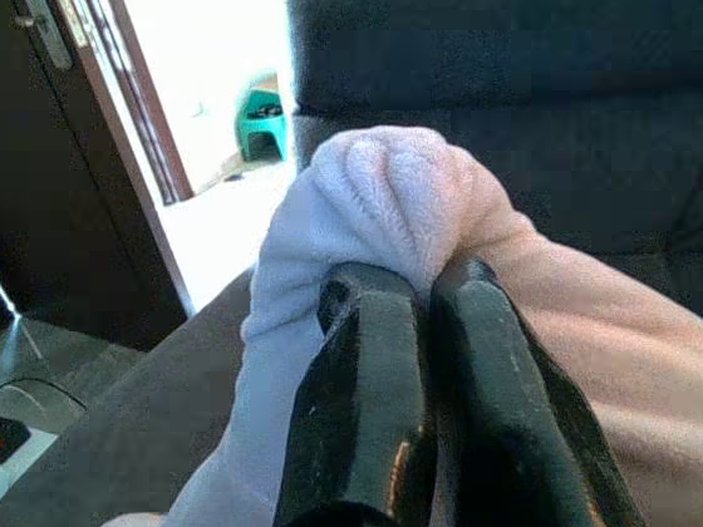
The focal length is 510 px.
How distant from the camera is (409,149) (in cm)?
9.8

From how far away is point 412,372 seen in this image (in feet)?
0.203

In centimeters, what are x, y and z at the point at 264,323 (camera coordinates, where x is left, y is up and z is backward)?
(2.0, -1.4, -11.7)

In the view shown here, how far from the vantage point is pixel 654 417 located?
0.327 feet

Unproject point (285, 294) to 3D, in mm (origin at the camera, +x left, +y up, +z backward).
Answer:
(15, -7, -111)

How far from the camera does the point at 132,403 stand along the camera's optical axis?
49.7cm

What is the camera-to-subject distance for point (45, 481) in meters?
0.439

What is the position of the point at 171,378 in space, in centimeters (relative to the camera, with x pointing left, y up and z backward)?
(18.5, -11.8, -52.2)

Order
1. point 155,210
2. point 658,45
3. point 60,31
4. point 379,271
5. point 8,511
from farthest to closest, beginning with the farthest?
1. point 155,210
2. point 60,31
3. point 658,45
4. point 8,511
5. point 379,271

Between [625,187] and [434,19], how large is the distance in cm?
30.2

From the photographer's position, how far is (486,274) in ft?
0.289

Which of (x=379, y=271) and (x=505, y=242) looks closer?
(x=379, y=271)

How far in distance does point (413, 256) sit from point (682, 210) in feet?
1.983

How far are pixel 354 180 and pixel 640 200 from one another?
1.925ft

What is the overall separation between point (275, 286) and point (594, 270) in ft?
0.251

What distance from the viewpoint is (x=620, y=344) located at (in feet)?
0.361

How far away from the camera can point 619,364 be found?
107mm

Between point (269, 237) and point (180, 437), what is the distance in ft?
1.351

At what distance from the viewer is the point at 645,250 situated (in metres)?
0.588

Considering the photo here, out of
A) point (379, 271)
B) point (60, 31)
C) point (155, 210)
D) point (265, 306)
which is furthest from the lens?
point (155, 210)

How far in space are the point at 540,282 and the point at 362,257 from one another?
0.156ft

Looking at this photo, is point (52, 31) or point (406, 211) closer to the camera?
point (406, 211)

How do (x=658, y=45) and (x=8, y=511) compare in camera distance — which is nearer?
(x=8, y=511)
